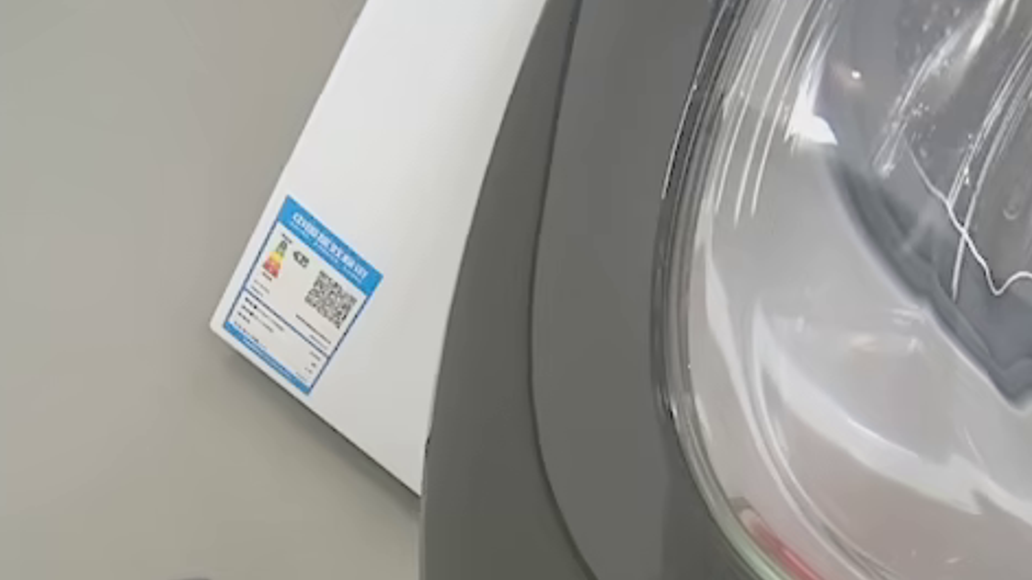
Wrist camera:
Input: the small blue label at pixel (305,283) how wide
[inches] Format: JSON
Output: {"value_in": 2.5}
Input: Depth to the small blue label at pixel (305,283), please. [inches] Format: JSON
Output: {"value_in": 23.4}
